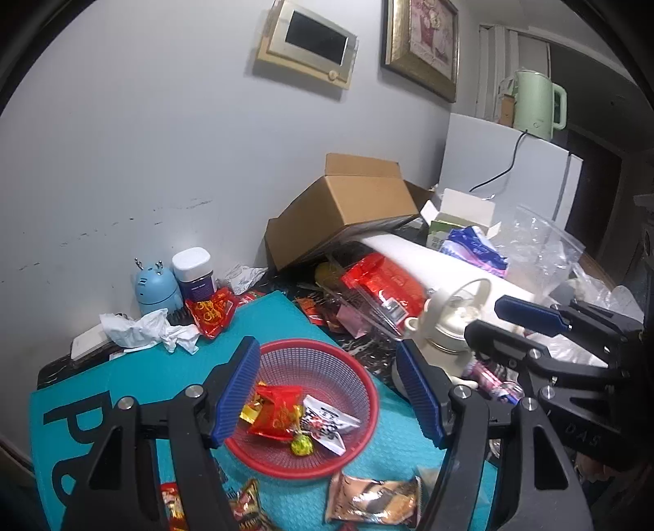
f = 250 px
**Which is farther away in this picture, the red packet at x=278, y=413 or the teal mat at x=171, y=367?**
The teal mat

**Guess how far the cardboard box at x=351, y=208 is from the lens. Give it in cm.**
37.9 centimeters

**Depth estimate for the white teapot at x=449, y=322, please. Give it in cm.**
24.6 centimeters

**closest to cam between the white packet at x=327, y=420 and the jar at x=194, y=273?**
The white packet

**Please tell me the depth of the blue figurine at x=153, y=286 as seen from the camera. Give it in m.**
0.337 meters

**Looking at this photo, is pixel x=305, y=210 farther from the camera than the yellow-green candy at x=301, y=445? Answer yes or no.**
Yes

